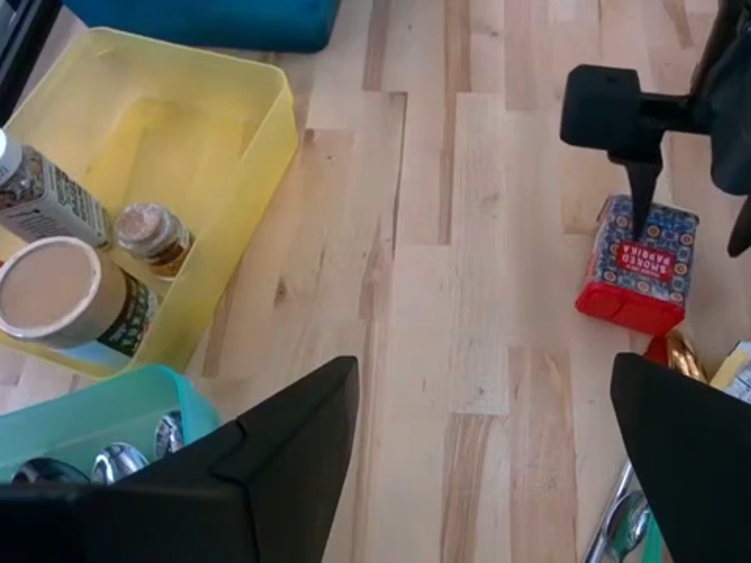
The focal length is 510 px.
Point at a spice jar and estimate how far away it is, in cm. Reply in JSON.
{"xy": [22, 193], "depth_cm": 32.4}
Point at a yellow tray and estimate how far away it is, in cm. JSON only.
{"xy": [161, 119], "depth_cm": 45.0}
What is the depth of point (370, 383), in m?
0.356
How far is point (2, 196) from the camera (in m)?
0.317
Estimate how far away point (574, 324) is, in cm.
37.0
